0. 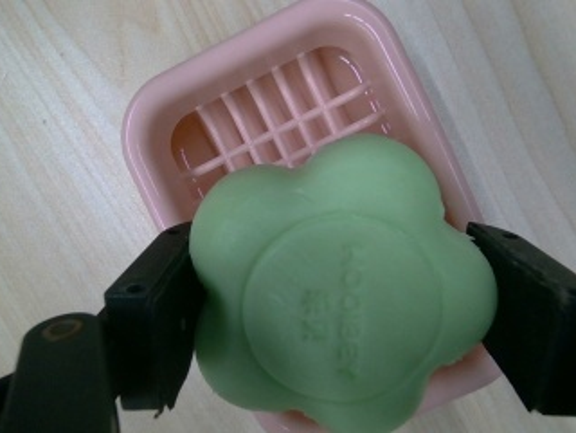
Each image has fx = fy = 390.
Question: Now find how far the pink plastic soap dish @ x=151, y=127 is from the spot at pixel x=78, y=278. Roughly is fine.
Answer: 8cm

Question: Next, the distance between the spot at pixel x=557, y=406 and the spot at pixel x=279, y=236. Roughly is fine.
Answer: 6cm

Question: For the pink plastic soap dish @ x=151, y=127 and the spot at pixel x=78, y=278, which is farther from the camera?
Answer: the spot at pixel x=78, y=278

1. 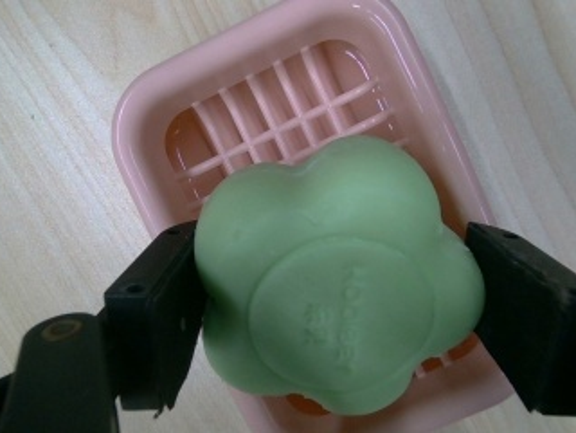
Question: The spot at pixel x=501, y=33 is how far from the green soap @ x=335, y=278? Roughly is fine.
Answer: 11cm

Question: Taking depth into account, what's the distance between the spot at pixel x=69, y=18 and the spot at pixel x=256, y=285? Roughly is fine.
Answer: 13cm

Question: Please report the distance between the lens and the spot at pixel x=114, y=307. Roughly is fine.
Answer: 6cm

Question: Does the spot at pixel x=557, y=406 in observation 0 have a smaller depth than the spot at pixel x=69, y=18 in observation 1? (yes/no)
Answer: yes

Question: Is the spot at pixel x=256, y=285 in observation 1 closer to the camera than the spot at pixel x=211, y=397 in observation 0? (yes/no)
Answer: yes

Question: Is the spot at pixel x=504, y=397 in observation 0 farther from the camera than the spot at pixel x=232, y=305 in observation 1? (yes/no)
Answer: yes

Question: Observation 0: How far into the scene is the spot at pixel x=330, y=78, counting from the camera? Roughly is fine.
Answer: 12cm

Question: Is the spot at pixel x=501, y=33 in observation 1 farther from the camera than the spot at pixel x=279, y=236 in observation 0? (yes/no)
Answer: yes

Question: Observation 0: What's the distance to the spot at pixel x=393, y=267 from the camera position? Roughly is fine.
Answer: 6cm

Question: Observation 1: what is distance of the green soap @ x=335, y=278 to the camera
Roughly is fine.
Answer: 6cm

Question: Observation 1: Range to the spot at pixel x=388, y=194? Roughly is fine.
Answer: 6cm

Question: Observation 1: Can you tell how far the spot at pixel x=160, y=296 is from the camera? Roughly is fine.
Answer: 7cm

